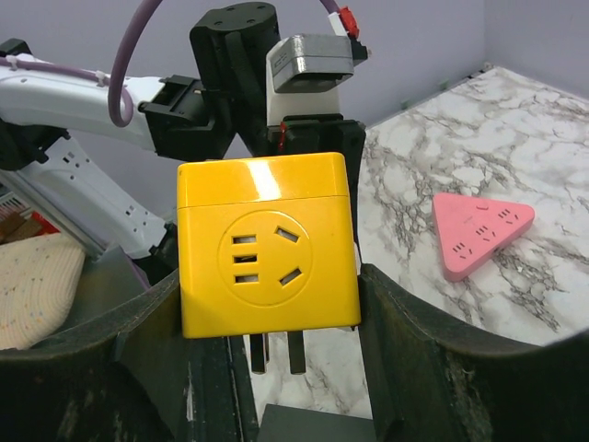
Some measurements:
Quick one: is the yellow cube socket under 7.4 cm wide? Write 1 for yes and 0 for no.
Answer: 1
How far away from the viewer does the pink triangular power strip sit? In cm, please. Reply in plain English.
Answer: Looking through the camera, the pink triangular power strip is about 50.4 cm away.
